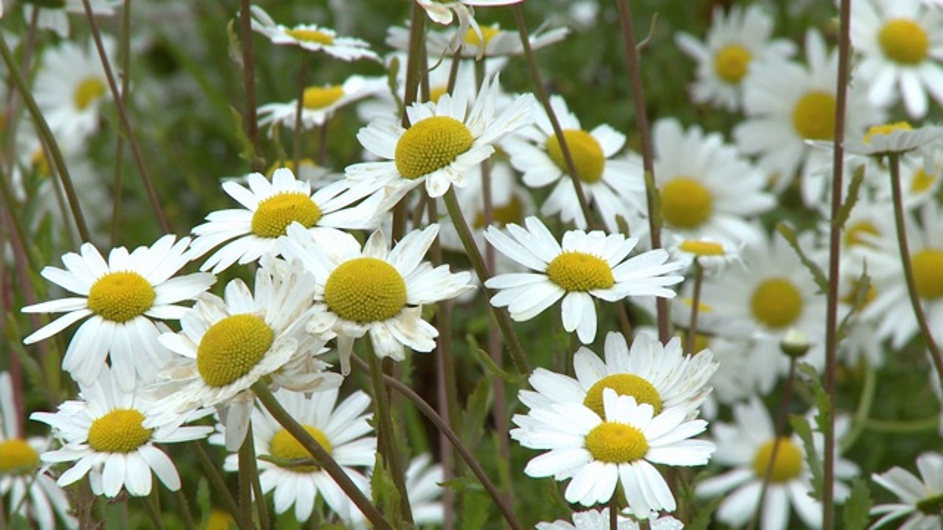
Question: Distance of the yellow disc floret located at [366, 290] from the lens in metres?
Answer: The depth is 0.421 m.

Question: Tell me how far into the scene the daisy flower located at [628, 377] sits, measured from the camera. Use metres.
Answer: Close to 0.440 m.

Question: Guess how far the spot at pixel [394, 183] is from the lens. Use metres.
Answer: 0.455 m.

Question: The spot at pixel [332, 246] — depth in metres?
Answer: 0.444 m.

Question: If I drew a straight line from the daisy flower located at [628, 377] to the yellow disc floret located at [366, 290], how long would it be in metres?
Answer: Roughly 0.065 m in a straight line.

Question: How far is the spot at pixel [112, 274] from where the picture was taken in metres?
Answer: Looks like 0.461 m.

